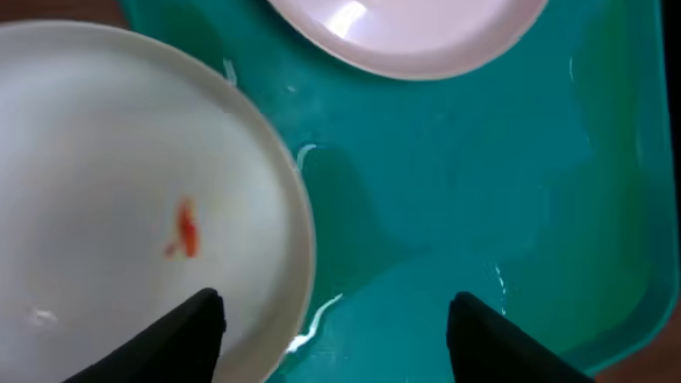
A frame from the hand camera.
If the image were cropped to keep only x >= width / 2, would the part of the tray at (488, 175) be cut out?
No
For someone behind the camera facing the same way, is the tray at (488, 175) on their left-hand side?
No
